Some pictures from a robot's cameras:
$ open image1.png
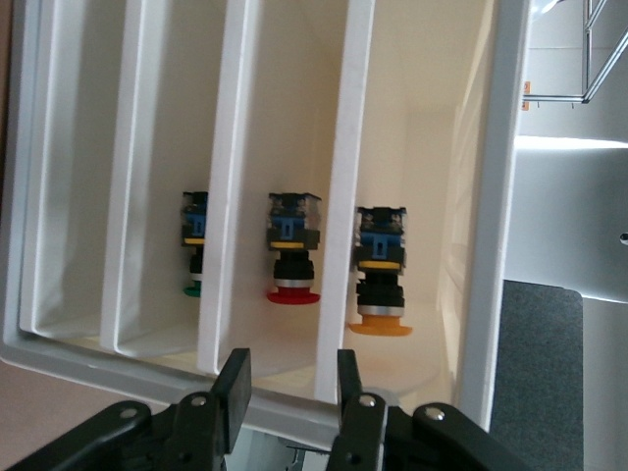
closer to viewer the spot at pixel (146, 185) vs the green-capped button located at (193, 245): spot at pixel (146, 185)
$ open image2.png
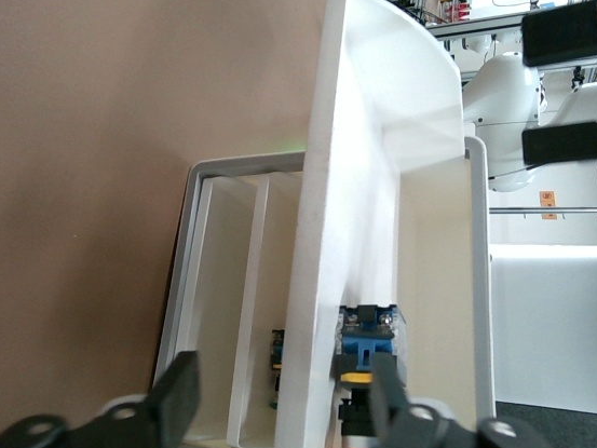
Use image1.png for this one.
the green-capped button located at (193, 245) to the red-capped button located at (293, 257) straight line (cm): 8
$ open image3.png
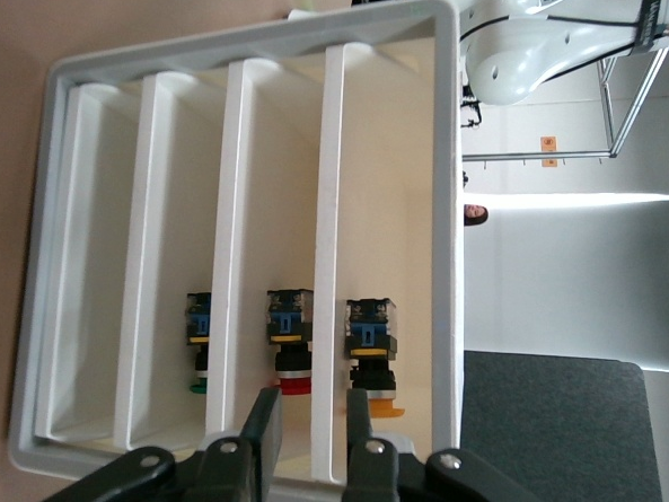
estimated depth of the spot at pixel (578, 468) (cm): 221
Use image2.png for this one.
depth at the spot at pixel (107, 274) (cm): 35
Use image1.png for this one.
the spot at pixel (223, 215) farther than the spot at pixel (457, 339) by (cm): 3
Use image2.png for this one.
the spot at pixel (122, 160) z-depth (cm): 36
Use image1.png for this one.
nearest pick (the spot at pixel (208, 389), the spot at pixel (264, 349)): spot at pixel (208, 389)
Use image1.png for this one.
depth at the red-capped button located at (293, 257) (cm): 26
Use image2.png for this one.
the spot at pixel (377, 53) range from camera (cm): 24
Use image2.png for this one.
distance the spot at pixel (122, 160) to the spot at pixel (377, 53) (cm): 24
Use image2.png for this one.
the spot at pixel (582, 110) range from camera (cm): 66
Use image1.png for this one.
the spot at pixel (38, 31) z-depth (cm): 23
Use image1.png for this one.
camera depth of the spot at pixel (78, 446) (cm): 10
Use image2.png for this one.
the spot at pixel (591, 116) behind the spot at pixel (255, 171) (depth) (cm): 23
